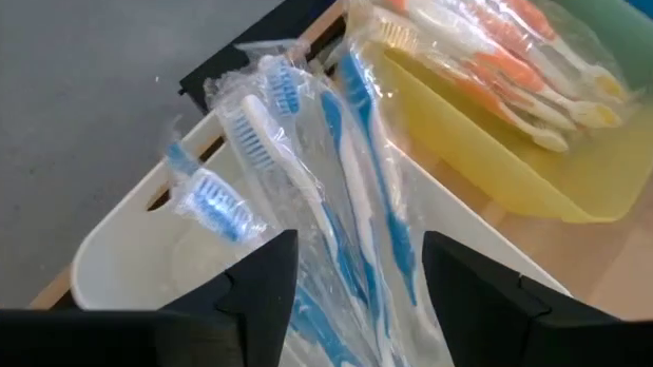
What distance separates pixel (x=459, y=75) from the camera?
Roughly 19.4 centimetres.
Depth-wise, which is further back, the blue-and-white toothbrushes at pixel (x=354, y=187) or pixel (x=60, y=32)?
Pixel (x=60, y=32).
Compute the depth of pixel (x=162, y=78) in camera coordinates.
Roughly 74.5 centimetres.
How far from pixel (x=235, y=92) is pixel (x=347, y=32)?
Roughly 7.9 centimetres.
